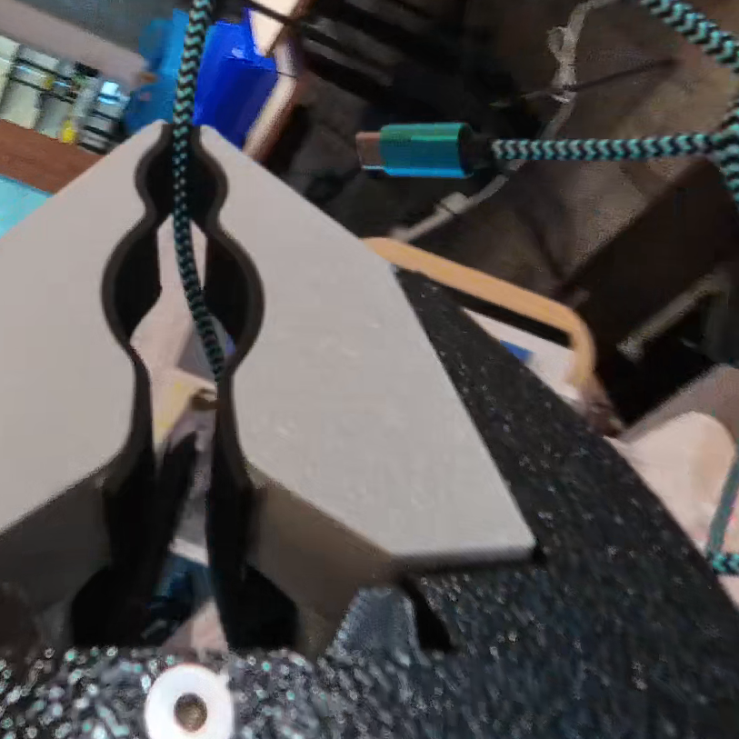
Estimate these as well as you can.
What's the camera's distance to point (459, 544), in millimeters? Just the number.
73

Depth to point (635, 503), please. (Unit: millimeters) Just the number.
81

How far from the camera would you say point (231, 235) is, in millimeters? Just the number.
99

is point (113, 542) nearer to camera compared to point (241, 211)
Yes.

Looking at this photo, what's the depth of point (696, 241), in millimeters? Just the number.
814

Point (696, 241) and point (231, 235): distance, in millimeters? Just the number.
793

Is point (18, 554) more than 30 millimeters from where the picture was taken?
Yes.

